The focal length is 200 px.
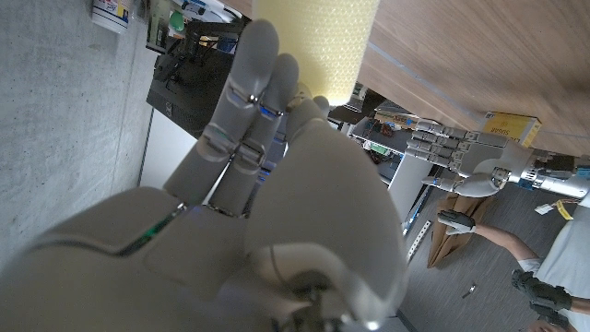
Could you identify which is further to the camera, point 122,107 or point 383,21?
point 122,107

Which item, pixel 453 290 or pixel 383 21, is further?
pixel 453 290

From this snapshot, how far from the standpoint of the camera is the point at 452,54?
1.201 feet

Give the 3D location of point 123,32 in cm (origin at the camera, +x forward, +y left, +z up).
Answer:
(84.9, 69.7, 53.0)

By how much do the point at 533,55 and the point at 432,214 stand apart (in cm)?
205.4

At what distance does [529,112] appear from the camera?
457 mm

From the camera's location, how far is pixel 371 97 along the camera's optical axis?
0.942m

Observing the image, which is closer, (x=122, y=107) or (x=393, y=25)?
(x=393, y=25)

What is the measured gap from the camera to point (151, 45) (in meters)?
0.951

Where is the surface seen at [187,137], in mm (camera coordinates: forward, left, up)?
(2249, 1138, 337)

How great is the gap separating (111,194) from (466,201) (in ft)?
9.115

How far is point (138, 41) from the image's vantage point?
134.6 cm

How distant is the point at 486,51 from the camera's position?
32.1 centimetres

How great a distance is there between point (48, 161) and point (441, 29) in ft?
4.067

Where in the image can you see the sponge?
[317,41]

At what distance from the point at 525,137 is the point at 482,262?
5.377 ft

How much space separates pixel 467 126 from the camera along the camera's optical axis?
741 mm

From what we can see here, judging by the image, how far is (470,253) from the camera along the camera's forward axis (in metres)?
1.667
